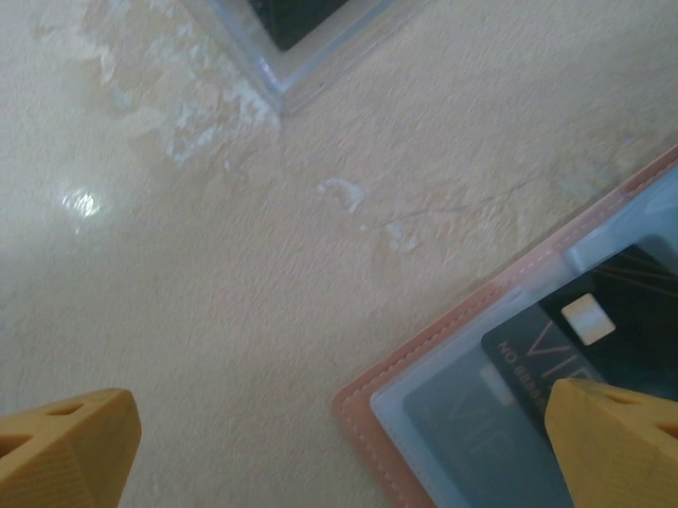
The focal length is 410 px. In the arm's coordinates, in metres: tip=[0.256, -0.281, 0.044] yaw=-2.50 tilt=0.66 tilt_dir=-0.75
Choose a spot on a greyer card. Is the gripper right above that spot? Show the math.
Greyer card: pixel (478, 422)
Going straight down, the gripper lands at: (351, 386)
Offset right in the image ≈ 0.034 m
Offset up in the image ≈ -0.008 m
Image right, in the arm's axes = (cos(yaw), sin(yaw)) = (cos(-2.50), sin(-2.50)) = (-0.801, -0.598)
Image up, in the arm's axes = (-sin(yaw), cos(yaw)) = (0.598, -0.801)
Move = offset right * image right + offset up * image up = 0.034 * (-0.801, -0.598) + (-0.008) * (0.598, -0.801) = (-0.032, -0.014) m
Goal = tip + move = (0.256, -0.281) + (-0.032, -0.014) = (0.224, -0.295) m
Distance to move = sqrt((-0.032)^2 + (-0.014)^2) = 0.035 m
Lined up (within 0.02 m)? 0.035 >= 0.02, so no
